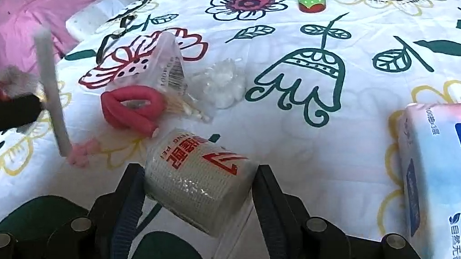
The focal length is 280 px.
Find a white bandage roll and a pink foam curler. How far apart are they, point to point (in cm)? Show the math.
White bandage roll: pixel (197, 176), depth ~ 10.3 cm
Pink foam curler: pixel (131, 110), depth ~ 27.0 cm
Difference in the image plane ~ 6.7 cm
Depth difference = 27.0 - 10.3 = 16.7 cm
Total distance = sqrt(difference in the image plane**2 + depth difference**2) = sqrt(6.7**2 + 16.7**2) = 18.0 cm
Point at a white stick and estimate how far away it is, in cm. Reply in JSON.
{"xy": [51, 90], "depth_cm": 15.8}
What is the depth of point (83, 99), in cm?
35.9
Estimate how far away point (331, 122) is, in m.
0.220
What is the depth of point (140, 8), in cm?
61.6
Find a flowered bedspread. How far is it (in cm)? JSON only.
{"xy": [356, 81], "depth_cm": 24.8}
